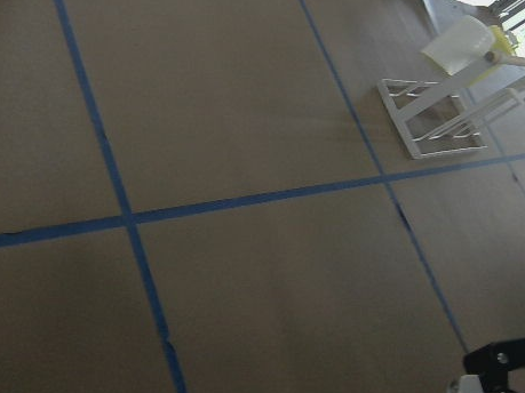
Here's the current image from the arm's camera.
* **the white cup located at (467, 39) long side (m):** 0.083
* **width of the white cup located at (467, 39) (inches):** 2.2
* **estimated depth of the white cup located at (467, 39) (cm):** 73.9
